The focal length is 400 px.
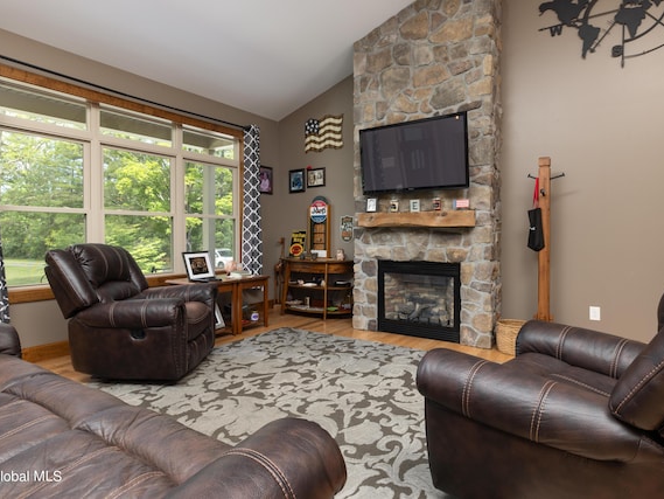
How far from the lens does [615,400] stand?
107 cm

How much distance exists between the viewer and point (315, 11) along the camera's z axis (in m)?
3.80

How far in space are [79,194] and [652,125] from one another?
16.7 ft

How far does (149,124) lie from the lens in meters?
4.31

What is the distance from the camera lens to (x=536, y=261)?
3962mm

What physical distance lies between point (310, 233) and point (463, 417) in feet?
14.0

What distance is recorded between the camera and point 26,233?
11.0 ft

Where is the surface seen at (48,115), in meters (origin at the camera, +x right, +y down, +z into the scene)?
(-2.54, -1.20, 3.46)

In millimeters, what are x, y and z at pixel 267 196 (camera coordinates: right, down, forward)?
(-928, -757, 5697)

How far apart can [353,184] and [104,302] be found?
10.6 feet

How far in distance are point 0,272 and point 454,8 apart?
4.59 metres

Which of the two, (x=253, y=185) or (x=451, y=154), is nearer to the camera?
(x=451, y=154)

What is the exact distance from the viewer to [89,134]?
12.1 feet

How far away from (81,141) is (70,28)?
95 cm

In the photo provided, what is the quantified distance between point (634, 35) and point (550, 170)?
123cm

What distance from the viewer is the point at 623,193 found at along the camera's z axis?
3.55m

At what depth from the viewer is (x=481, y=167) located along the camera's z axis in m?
3.82

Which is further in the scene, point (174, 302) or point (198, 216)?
point (198, 216)

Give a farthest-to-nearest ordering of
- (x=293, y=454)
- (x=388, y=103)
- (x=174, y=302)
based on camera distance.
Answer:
(x=388, y=103) > (x=174, y=302) > (x=293, y=454)

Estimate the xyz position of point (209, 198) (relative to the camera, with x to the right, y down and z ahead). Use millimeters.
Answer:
(-1556, -652, 4988)

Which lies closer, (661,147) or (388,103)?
(661,147)

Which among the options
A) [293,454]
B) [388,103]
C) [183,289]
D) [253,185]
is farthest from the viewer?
[253,185]

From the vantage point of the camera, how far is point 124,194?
4.05 m
